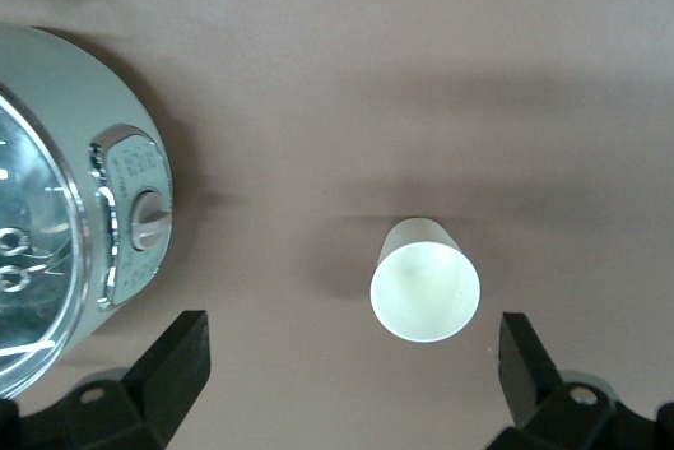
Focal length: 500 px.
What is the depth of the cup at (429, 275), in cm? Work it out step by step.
Actual size ≈ 7.5 cm
Endpoints: (383, 322), (457, 248)
Size in pixels = √((457 - 383)² + (322 - 248)²) = 105 px
Depth = focal length × actual size / size in pixels = 500 × 7.5 / 105 = 35.7 cm
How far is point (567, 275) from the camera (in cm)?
43.3
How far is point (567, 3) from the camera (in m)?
0.39
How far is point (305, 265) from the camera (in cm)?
42.8
